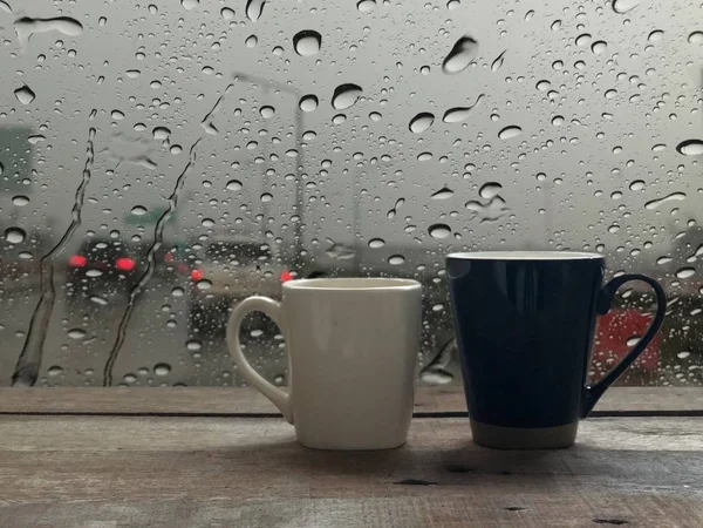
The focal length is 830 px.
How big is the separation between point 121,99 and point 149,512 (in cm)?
59

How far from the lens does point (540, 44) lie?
925 mm

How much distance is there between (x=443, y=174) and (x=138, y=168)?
343 mm

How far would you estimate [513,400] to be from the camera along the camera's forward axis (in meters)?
0.58

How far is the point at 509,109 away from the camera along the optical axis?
93 centimetres

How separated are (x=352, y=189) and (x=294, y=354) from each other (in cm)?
37

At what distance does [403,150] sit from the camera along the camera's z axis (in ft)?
3.05

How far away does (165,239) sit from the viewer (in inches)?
36.8

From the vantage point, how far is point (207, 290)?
36.9 inches

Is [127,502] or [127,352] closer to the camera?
[127,502]

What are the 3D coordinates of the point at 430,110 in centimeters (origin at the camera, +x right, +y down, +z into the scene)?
(9, -17, 93)

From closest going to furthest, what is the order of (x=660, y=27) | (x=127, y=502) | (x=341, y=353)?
(x=127, y=502) < (x=341, y=353) < (x=660, y=27)

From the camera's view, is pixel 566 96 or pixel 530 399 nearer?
pixel 530 399

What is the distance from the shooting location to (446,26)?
93 cm

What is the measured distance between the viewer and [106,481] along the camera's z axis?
51 cm

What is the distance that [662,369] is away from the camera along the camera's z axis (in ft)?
3.06

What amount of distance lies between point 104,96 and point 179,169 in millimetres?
118

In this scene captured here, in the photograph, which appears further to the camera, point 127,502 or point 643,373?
point 643,373

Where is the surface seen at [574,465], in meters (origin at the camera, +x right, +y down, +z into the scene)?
(0.15, 0.13, 0.55)

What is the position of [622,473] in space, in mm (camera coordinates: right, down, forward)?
(173, 134, 530)

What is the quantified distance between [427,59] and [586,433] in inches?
18.6

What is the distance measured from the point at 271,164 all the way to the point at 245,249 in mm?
99

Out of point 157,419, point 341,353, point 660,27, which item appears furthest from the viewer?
point 660,27
